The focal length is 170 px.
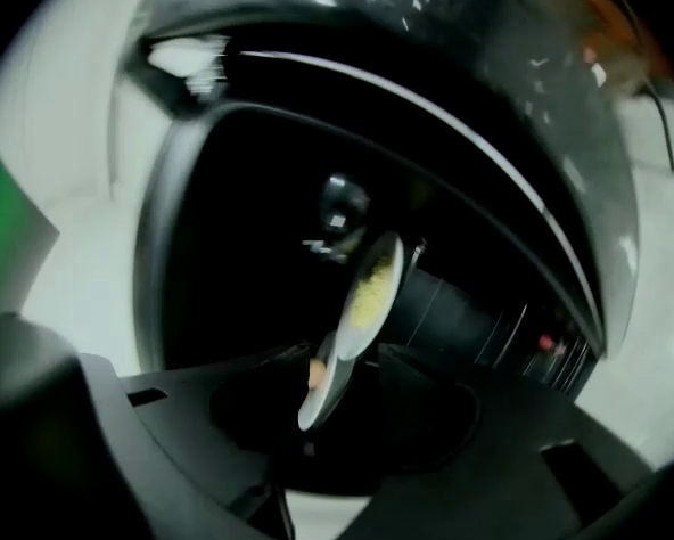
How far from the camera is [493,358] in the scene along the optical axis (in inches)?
15.12

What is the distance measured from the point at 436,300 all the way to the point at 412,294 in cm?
6.8

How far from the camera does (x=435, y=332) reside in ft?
1.309

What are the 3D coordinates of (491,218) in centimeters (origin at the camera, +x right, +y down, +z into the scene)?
(7.7, -2.5, 6.5)

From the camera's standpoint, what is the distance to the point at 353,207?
0.100 m

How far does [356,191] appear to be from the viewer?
0.095 meters

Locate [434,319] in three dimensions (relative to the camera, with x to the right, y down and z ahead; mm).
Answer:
(246, 129, 394)

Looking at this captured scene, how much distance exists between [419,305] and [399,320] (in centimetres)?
6.2

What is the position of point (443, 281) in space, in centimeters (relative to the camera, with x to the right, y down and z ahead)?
(26.0, 3.2, 37.8)

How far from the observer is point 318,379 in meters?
0.218

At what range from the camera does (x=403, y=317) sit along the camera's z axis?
40.0 centimetres

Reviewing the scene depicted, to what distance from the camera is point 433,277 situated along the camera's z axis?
379 mm

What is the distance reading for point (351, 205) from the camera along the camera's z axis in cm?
9.9

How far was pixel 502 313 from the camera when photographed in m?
0.363
